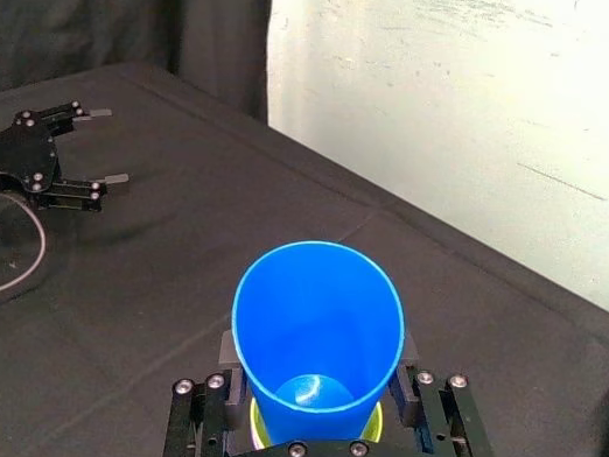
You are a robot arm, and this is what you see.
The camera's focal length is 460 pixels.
Tell me whether the surface at column 97, row 329 is closer to the camera than the surface at column 139, row 113.
a. No
b. Yes

b

What distance separates the surface at column 229, row 163 from the camera?
a. 0.563 meters
b. 0.395 meters

a

Straight-line distance, the surface at column 16, row 88 to the surface at column 97, row 329?
a. 0.381 meters
b. 0.265 meters
c. 0.546 meters

c

